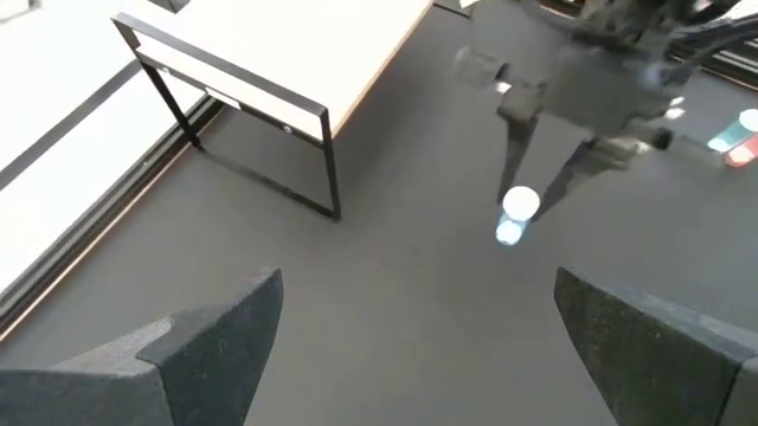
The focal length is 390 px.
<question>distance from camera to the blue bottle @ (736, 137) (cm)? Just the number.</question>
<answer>46.4</answer>
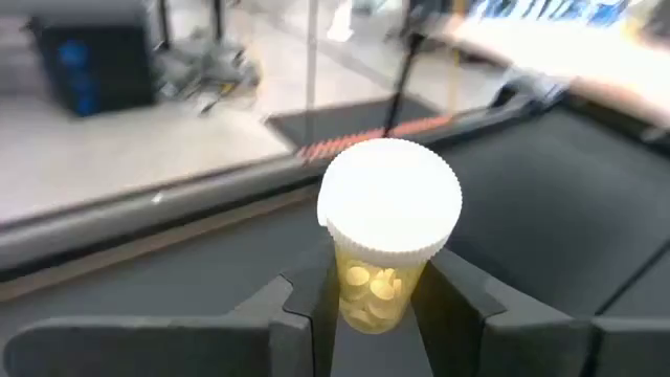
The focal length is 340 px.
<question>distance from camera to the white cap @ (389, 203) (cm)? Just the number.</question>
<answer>6.8</answer>
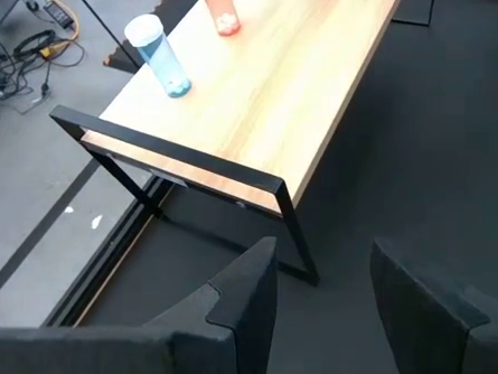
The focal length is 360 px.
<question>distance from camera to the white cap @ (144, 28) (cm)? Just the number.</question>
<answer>26.2</answer>
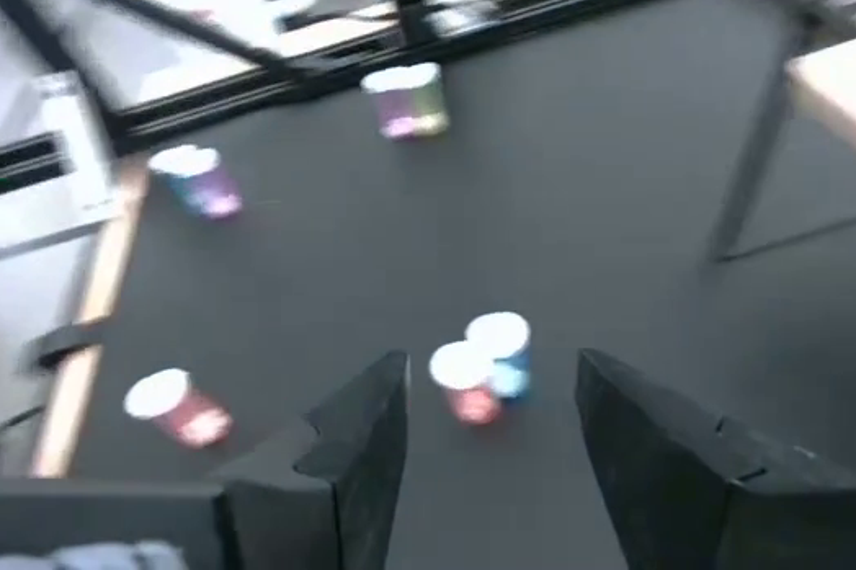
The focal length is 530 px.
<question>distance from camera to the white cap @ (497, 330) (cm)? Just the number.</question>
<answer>29.2</answer>
